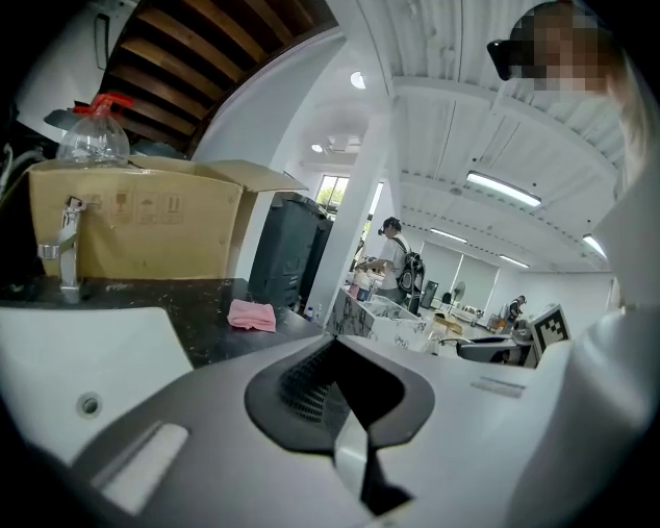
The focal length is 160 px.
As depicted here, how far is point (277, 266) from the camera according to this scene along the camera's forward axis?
1.005 metres

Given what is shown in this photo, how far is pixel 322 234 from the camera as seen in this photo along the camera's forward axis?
1.577 m

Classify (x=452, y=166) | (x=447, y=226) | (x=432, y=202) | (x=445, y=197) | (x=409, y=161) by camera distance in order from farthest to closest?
(x=447, y=226), (x=432, y=202), (x=445, y=197), (x=409, y=161), (x=452, y=166)

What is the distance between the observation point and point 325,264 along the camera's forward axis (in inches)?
56.50

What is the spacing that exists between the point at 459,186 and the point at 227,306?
11.152 ft

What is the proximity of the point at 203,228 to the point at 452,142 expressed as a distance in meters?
2.606

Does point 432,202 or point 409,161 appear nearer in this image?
point 409,161

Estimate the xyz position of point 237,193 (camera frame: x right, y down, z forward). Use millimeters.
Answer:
(-242, -186, 358)

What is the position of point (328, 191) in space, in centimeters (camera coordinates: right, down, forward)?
(-6.2, -274.7, 558.5)

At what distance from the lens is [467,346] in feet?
0.648

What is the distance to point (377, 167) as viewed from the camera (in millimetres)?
1259

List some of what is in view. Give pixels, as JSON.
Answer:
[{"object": "brown cardboard box", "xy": [131, 221]}]

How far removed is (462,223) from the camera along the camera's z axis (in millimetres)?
3424

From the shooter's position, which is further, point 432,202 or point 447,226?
point 447,226

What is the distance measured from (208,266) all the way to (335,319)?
0.845m

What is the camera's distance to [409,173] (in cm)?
251.2

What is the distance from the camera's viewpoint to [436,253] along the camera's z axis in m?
4.369

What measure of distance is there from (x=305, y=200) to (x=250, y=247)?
18.51 inches
